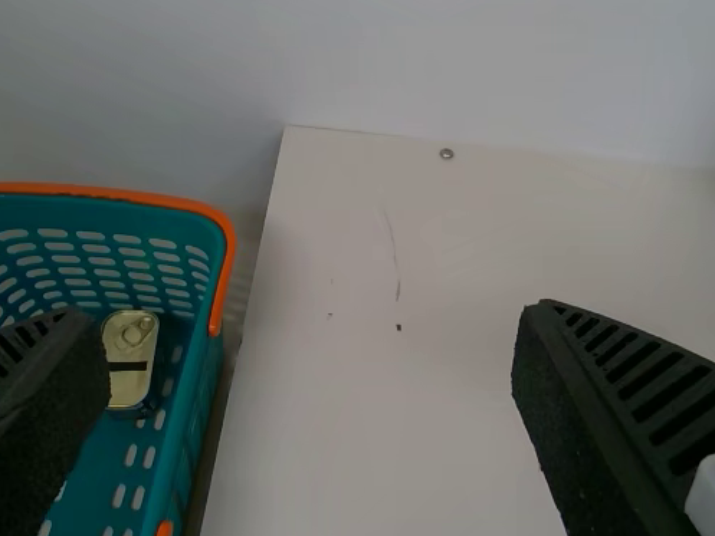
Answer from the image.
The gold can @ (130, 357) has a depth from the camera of 535 mm.
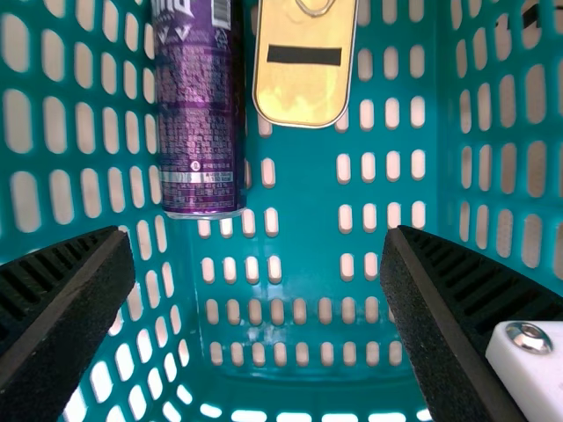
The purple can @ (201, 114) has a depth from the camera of 202 mm.
